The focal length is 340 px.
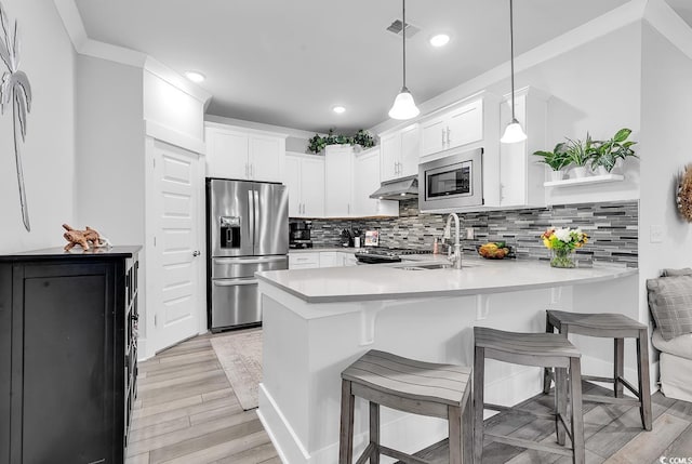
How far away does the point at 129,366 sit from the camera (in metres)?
1.74

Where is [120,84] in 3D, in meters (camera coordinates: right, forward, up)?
(-1.97, 3.01, 1.29)

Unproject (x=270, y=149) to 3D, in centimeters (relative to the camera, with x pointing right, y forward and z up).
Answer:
(-97, 444, 106)

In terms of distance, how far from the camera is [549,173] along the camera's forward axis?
286 centimetres

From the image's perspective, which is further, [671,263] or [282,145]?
[282,145]

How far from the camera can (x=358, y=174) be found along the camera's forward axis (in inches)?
195

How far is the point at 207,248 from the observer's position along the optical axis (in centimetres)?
389

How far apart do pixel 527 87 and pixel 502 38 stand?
1.46 ft

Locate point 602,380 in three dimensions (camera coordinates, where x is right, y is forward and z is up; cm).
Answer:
(161, 215, -93)

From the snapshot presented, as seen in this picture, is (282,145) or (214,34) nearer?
(214,34)

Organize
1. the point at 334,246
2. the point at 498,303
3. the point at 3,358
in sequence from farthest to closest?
the point at 334,246 → the point at 498,303 → the point at 3,358

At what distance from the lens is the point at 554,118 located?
2875 mm

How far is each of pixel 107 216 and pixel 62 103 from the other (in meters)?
0.95

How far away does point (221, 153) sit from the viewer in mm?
4086

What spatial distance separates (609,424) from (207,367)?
9.44 feet

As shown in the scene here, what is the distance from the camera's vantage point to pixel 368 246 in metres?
5.17

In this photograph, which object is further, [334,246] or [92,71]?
[334,246]

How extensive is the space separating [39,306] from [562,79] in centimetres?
365

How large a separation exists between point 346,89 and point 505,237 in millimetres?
2273

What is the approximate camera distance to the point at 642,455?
1.73 meters

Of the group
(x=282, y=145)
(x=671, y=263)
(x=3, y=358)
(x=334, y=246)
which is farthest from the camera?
(x=334, y=246)

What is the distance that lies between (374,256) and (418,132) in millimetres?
1452

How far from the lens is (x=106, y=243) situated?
184cm
